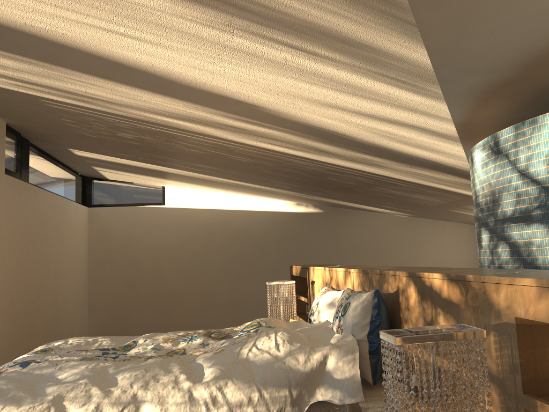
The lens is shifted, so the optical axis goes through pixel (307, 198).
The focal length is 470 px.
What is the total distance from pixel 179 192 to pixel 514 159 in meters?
5.74

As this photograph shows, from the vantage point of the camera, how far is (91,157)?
5.78 meters

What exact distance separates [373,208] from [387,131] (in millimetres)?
4027

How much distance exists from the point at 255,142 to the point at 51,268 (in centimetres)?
311

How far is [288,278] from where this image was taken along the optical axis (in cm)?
754

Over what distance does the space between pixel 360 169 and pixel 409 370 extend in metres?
3.83

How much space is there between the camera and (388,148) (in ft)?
13.2

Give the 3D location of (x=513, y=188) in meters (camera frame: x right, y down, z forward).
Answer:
(1.15, -0.06, 2.65)

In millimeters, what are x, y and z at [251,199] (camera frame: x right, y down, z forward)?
(-907, 6, 7606)

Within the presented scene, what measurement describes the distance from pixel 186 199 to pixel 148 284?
1.41m

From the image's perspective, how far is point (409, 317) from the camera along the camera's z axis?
209 cm

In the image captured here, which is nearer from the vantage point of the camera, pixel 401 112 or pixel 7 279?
pixel 401 112

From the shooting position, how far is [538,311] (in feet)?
4.03

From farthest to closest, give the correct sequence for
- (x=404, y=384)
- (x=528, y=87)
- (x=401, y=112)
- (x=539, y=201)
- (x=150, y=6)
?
(x=401, y=112) > (x=528, y=87) > (x=539, y=201) > (x=150, y=6) > (x=404, y=384)

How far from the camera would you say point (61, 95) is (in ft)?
11.5

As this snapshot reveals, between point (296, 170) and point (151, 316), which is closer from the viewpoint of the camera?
point (296, 170)

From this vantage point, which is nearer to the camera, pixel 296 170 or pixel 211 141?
pixel 211 141

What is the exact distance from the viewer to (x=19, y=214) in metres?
4.71

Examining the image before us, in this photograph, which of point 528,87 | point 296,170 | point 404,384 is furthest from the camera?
point 296,170

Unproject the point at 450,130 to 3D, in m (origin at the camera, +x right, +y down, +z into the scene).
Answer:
(1.02, -0.49, 3.39)

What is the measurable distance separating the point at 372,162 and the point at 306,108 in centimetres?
147

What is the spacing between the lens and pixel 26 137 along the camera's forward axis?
197 inches

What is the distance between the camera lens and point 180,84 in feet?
9.99
